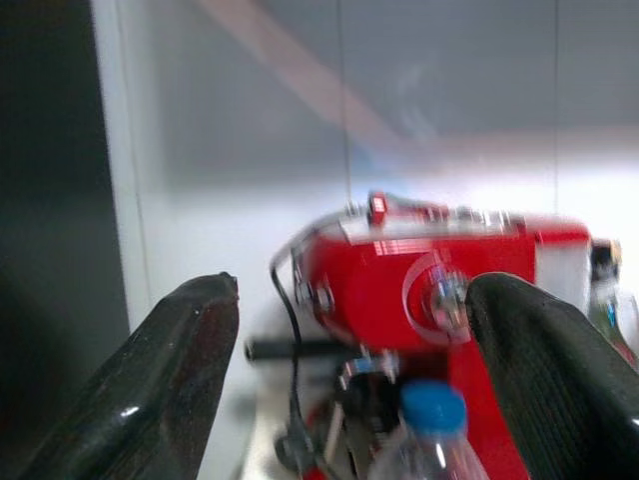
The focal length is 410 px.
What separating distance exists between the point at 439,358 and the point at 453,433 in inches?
6.70

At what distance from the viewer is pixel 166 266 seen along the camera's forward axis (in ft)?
1.76

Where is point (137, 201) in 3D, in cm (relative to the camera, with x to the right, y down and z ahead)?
(-24.5, -5.1, 52.4)

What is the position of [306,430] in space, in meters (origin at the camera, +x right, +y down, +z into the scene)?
(-0.019, 0.183, 0.391)

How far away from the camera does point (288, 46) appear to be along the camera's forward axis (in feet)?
1.66

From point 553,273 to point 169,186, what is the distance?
0.45m

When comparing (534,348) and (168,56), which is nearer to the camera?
(534,348)

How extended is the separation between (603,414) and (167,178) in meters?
0.54

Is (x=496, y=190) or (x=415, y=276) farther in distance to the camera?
(x=496, y=190)

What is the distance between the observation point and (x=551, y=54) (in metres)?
0.52

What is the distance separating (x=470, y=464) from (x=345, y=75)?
456 millimetres

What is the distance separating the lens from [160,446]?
60 millimetres

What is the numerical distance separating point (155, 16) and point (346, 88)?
0.832 feet

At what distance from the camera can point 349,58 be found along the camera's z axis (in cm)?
51.2

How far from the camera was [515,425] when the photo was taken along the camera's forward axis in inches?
3.06

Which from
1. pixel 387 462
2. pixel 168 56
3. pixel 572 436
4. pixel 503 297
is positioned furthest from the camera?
pixel 168 56

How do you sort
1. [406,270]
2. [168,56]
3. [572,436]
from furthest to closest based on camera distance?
[168,56] > [406,270] > [572,436]

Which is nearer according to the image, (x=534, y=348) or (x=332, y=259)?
(x=534, y=348)

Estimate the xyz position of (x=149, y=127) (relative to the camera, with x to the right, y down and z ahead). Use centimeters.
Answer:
(-22.5, -14.5, 51.3)

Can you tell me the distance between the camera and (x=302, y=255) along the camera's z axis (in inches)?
15.23

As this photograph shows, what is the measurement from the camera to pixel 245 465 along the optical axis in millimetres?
473

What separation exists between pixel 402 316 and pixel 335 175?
25.9 cm

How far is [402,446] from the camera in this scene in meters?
0.19
